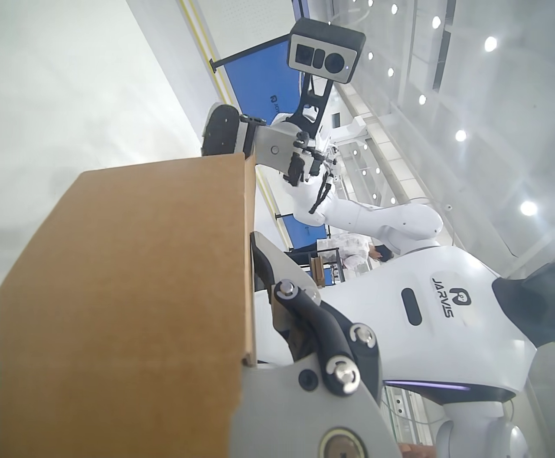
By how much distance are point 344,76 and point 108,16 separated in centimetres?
44.8

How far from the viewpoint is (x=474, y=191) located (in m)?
3.962

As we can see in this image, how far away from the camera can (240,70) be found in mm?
2457

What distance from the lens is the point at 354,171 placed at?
6072mm

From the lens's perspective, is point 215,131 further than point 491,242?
No

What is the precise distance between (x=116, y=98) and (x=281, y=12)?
2.654 metres

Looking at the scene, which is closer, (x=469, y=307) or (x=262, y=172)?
(x=469, y=307)

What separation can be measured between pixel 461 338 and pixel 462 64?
5.675m

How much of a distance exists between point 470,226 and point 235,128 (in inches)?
232.95

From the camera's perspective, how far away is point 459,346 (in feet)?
1.017

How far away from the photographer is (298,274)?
3.78 inches

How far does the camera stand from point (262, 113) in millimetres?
2860

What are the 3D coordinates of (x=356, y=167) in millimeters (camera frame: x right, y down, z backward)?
(2694, -1931, -6081)

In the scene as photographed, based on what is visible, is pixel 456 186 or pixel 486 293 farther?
pixel 456 186

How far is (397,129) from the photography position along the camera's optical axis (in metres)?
5.586

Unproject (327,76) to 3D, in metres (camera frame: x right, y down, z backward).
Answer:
(0.061, -0.153, -0.198)

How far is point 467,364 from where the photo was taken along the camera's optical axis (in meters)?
0.301

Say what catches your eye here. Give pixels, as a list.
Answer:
- broad brown panel [131, 282]
